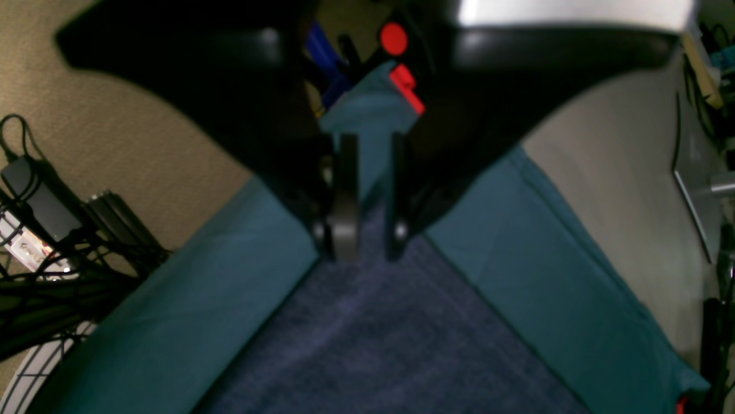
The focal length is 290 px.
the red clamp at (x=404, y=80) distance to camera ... 24.9 centimetres.
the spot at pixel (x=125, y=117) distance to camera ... 77.4 centimetres.
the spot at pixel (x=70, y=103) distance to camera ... 72.0 centimetres.
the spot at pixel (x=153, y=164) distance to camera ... 78.6 centimetres.
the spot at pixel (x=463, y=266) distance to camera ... 27.0 centimetres.
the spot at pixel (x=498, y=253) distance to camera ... 29.6 centimetres.
